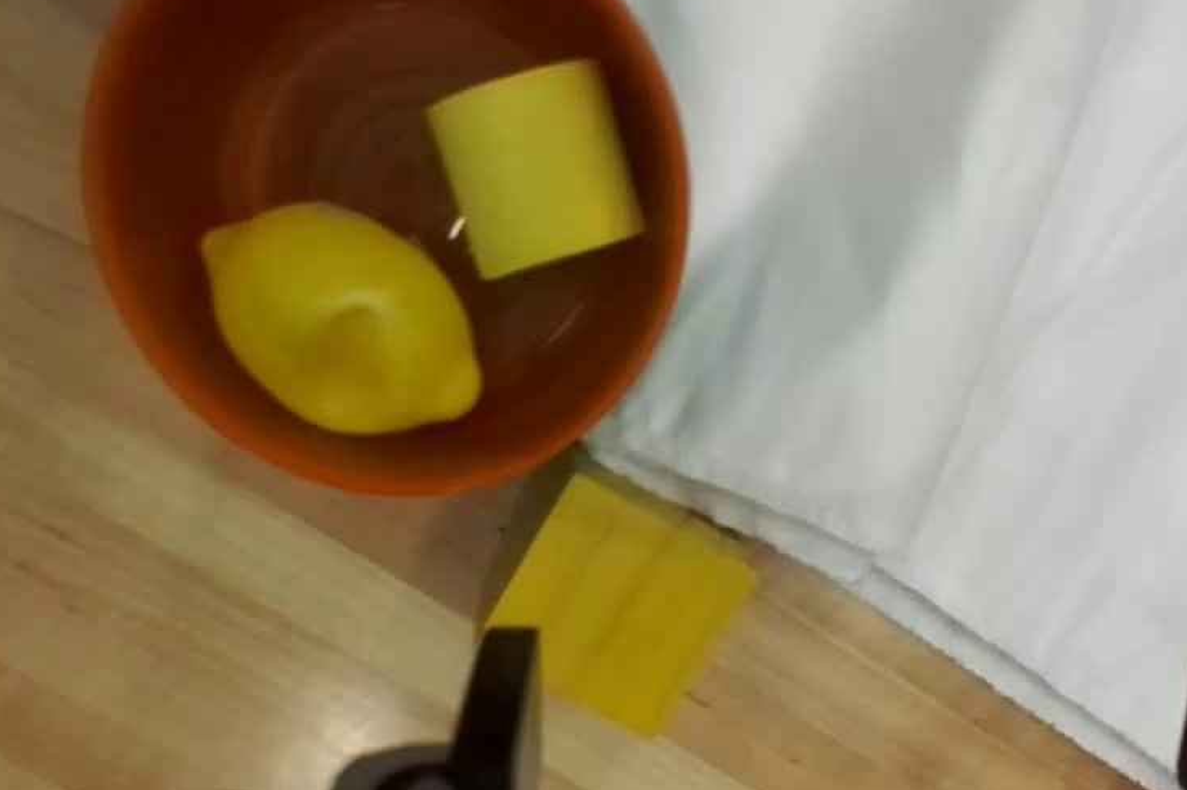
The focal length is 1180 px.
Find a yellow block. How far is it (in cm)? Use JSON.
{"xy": [630, 605], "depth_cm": 27.5}
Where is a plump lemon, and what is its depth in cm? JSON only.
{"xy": [350, 320], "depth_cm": 23.3}
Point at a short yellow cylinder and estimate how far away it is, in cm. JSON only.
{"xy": [540, 171], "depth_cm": 23.1}
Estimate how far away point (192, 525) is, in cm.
31.3
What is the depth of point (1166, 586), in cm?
33.6
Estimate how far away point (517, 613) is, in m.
0.27
